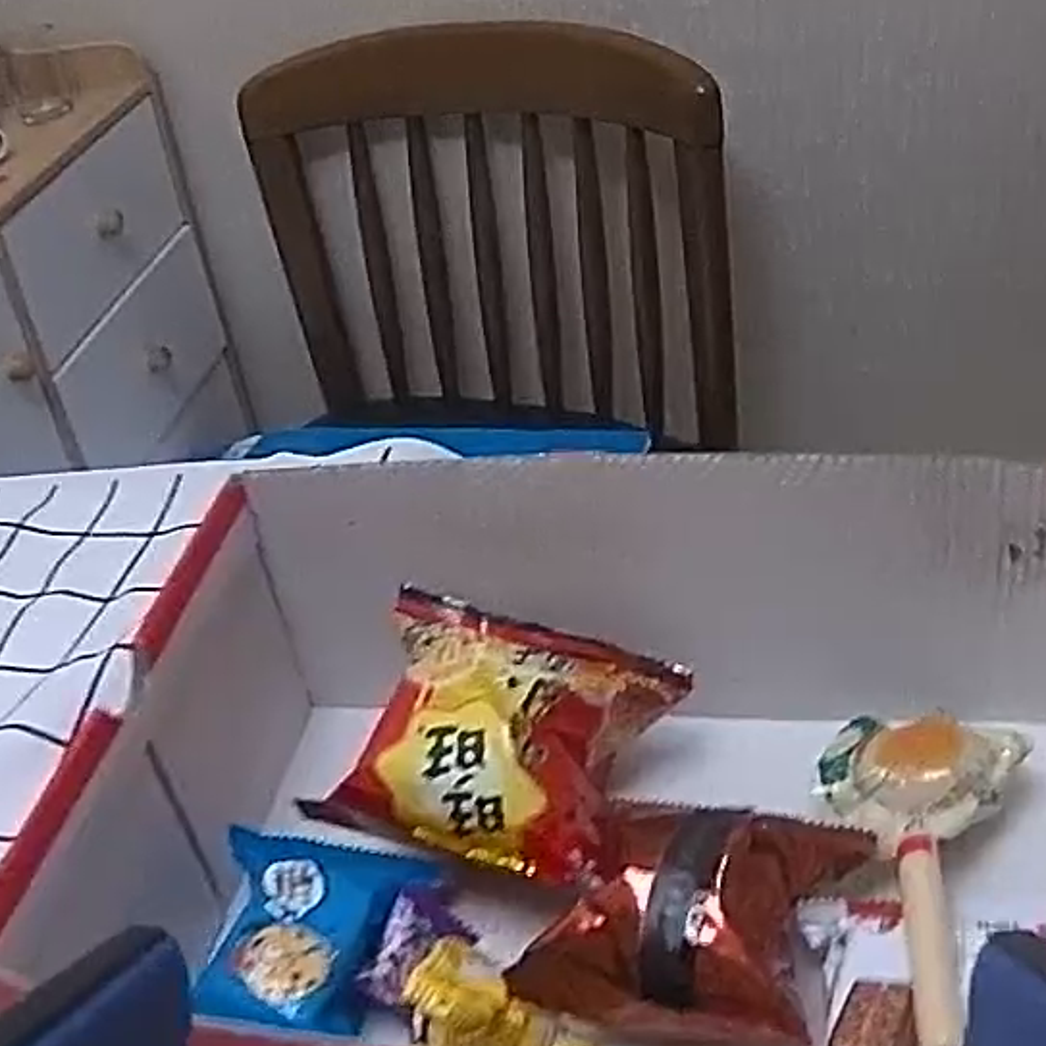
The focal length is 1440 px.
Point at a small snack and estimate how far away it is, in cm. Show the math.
Location: (686, 941)
Edge pixels: (669, 1038), (711, 810)
Size in the image = sqrt((711 - 669)^2 + (1038 - 810)^2) = 232 px
Physical size: about 6.3 cm
Depth = focal length * physical size / size in the image = 1440 * 6.3 / 232 = 39.1 cm
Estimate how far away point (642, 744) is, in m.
0.492
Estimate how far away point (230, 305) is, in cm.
134.9
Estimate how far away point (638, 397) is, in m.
1.258
